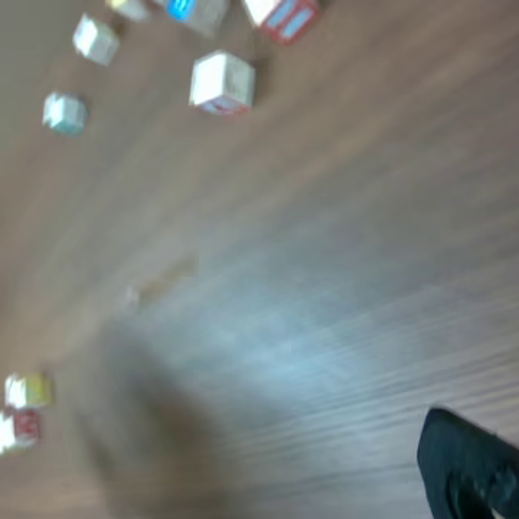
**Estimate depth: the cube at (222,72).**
Maybe 31.9 centimeters.

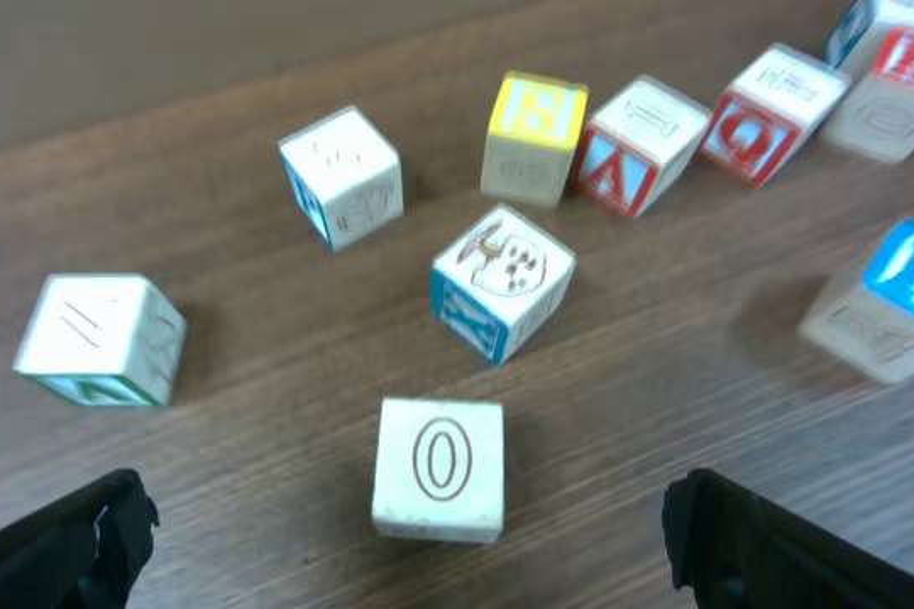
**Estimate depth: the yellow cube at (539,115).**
Maybe 18.3 centimeters.

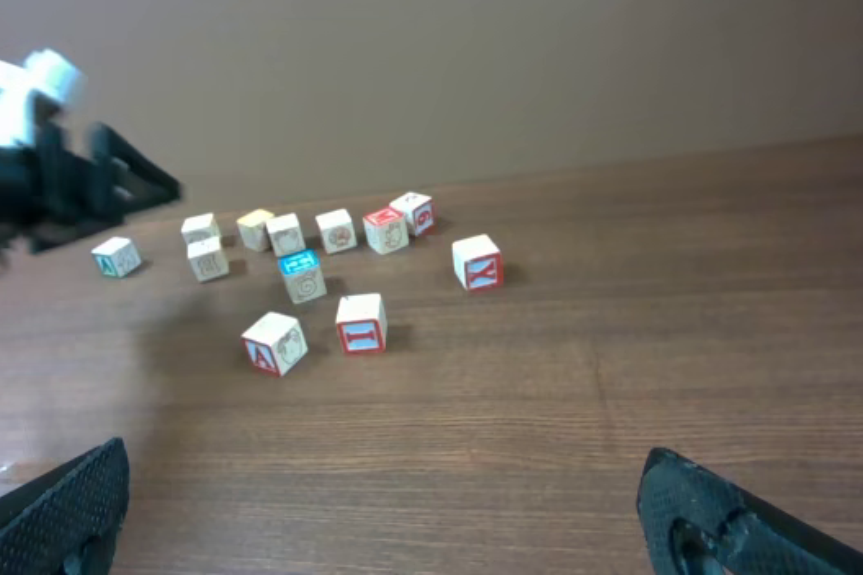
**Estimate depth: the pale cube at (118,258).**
Maybe 53.5 centimeters.

